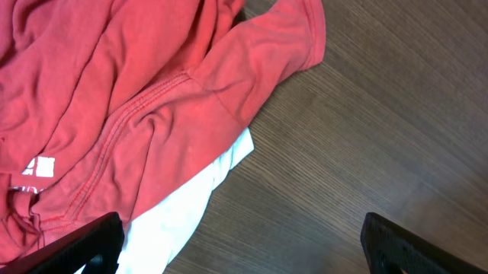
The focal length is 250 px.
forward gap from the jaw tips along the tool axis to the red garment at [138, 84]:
11 cm
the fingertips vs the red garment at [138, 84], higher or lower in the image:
lower
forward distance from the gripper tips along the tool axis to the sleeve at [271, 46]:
14 cm
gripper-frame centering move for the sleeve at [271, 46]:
right: 2 cm, then up: 5 cm
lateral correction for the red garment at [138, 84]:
left
